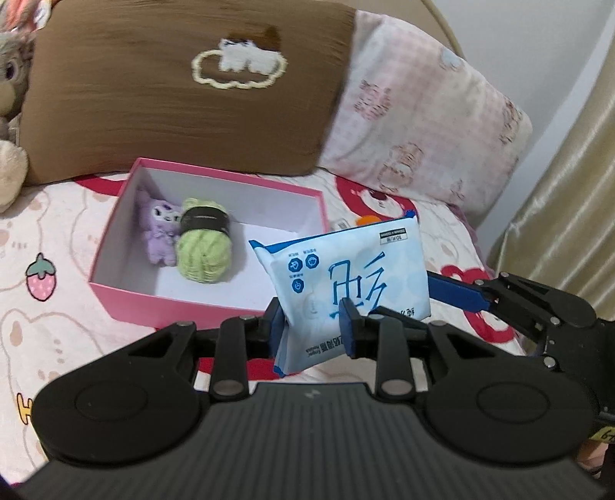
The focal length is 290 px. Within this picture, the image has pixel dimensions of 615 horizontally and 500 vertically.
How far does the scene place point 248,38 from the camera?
1.240 ft

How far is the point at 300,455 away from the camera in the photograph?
1.65 inches

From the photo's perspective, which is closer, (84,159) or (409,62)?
(84,159)

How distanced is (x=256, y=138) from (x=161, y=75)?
21.4 cm

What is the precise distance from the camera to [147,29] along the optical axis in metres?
0.304

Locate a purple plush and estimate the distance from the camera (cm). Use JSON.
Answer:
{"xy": [160, 235], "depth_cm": 37.3}

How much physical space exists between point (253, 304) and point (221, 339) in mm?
340

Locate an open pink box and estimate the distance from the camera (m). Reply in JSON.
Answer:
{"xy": [127, 204], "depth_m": 0.342}

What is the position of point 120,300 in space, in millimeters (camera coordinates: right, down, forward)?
(-211, 68, 263)

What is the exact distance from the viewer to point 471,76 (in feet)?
1.644

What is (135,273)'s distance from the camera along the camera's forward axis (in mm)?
365

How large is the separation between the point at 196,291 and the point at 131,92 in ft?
1.118

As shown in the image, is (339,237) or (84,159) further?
(84,159)

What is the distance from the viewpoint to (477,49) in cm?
52.4

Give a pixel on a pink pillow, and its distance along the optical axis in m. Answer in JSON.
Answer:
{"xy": [423, 127], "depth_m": 0.585}

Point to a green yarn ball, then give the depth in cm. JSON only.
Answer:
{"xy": [204, 250], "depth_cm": 36.3}

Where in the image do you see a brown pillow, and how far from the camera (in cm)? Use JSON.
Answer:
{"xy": [173, 89], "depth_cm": 38.4}

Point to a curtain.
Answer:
(569, 192)

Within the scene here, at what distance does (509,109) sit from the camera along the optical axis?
56.9cm

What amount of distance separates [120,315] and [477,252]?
2.636 feet

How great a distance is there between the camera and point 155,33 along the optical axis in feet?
1.032

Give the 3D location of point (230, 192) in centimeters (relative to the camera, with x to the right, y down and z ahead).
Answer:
(-12.3, -7.2, 42.6)

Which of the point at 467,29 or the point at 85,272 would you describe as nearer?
the point at 85,272
